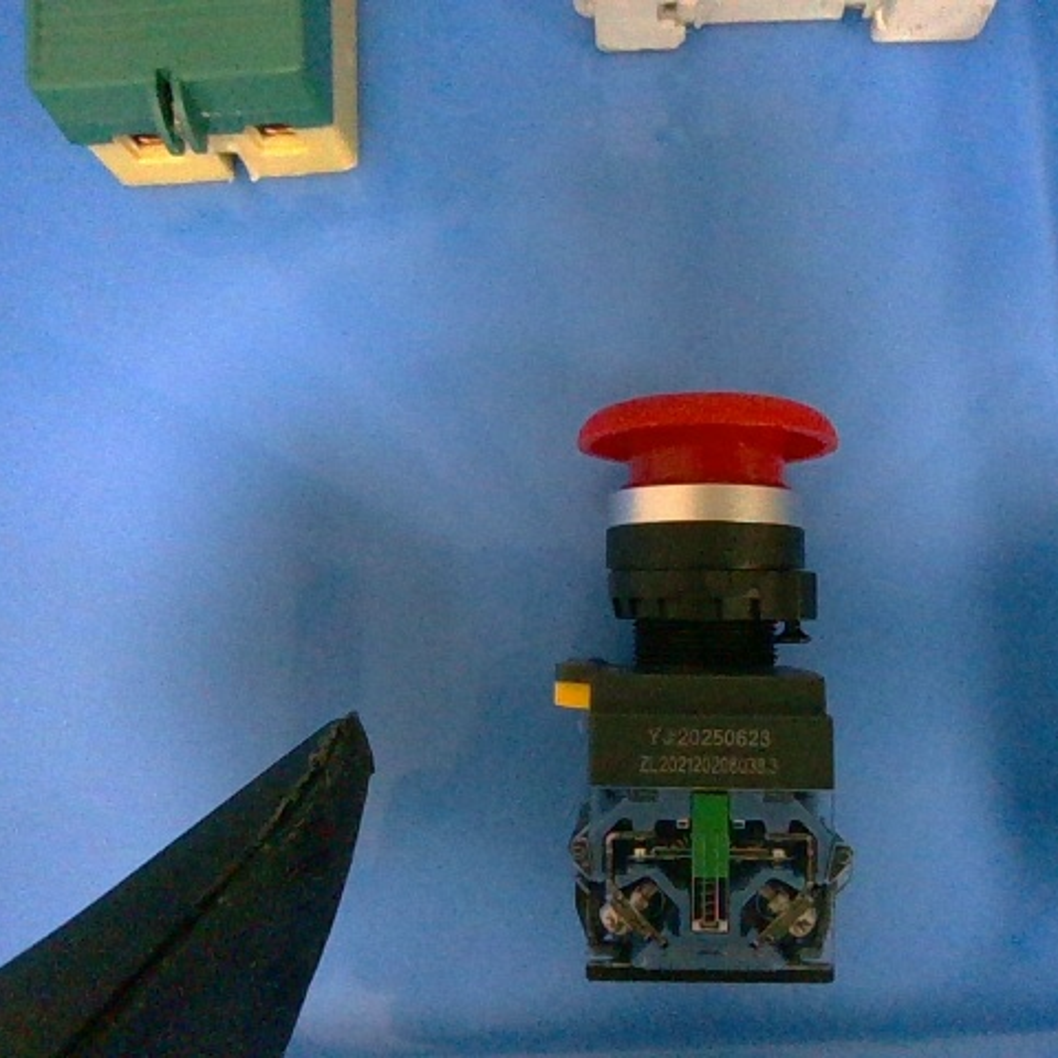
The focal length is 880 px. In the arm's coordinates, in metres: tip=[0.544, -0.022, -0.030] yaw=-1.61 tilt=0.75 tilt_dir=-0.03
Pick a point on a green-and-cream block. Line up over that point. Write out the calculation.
Green-and-cream block: at (195, 91)
Going straight down, the gripper lands at: (700, 729)
Gap right in the image ≈ -0.078 m
Gap up in the image ≈ 0.094 m
Image right, in the arm's axes = (cos(yaw), sin(yaw)) = (cos(-1.61), sin(-1.61)) = (-0.039, -0.999)
Image up, in the arm's axes = (-sin(yaw), cos(yaw)) = (0.999, -0.039)
Move = gap right × image right + gap up × image up = -0.078 × (-0.039, -0.999) + 0.094 × (0.999, -0.039) = (0.097, 0.074) m
New position = tip + move = (0.544, -0.022) + (0.097, 0.074) = (0.641, 0.052) m
Length of the move = √(0.097² + 0.074²) = 0.122 m
Already lined up (within 0.02 m)? 0.122 ≥ 0.02, so no
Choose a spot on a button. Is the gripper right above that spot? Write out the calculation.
Button: at (704, 664)
Going straight down, the gripper lands at: (700, 729)
Gap right in the image ≈ 0.002 m
Gap up in the image ≈ 0.008 m
Image right, in the arm's axes = (cos(yaw), sin(yaw)) = (cos(-1.61), sin(-1.61)) = (-0.039, -0.999)
Image up, in the arm's axes = (-sin(yaw), cos(yaw)) = (0.999, -0.039)
Move = gap right × image right + gap up × image up = 0.002 × (-0.039, -0.999) + 0.008 × (0.999, -0.039) = (0.008, -0.002) m
New position = tip + move = (0.544, -0.022) + (0.008, -0.002) = (0.552, -0.024) m
Length of the move = √(0.008² + (-0.002)²) = 0.008 m
Lined up (within 0.02 m)? 0.008 < 0.02, so yes
